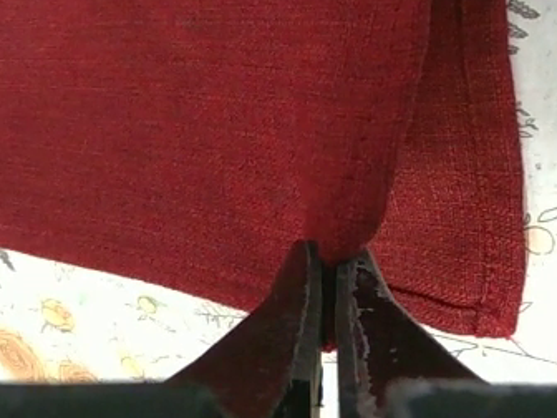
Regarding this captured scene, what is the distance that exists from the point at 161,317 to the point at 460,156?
145 mm

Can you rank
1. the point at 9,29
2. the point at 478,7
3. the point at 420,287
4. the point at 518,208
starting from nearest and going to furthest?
1. the point at 478,7
2. the point at 518,208
3. the point at 420,287
4. the point at 9,29

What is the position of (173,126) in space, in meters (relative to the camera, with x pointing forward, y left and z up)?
(0.193, 0.028, 0.022)

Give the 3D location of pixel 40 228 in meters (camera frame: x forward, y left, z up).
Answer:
(0.247, 0.079, -0.006)

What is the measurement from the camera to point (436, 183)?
162 mm

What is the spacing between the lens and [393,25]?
0.471 ft

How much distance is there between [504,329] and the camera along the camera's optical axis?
0.594 ft

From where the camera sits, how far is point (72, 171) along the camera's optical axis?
0.736 ft

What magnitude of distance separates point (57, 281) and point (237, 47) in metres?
0.158

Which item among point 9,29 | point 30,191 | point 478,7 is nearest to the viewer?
point 478,7

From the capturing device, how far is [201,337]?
0.852 feet

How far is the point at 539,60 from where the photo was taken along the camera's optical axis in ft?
0.472

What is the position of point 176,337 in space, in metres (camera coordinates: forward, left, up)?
(0.268, 0.036, -0.046)

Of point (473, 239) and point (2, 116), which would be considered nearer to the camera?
point (473, 239)

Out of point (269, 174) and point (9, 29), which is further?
point (9, 29)

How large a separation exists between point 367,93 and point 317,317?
65 millimetres

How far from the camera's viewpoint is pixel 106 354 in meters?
0.300

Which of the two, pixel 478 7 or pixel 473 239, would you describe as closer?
pixel 478 7

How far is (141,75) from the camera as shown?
0.191 meters

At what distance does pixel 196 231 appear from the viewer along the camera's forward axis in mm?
206

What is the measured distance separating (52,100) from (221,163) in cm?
6.1

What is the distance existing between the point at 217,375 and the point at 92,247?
0.165 metres

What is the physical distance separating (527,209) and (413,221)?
2.7 centimetres
